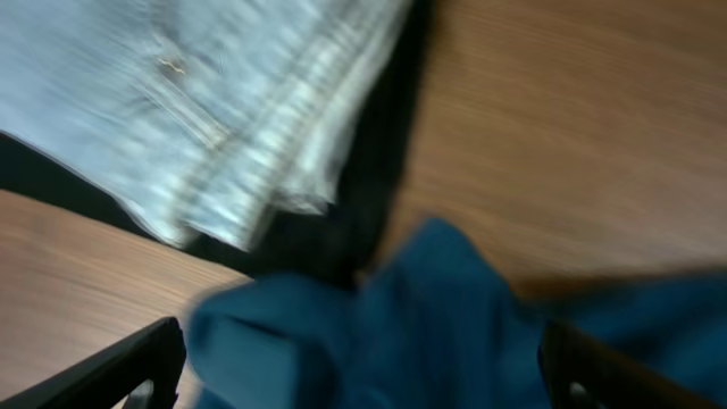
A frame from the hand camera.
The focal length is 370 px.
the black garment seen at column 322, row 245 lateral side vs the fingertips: Left.
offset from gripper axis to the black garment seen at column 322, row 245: Left: 0.025 metres, then down: 0.048 metres.
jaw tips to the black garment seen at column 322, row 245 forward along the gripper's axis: 0.119 metres.
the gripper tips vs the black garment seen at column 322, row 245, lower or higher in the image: Lower.
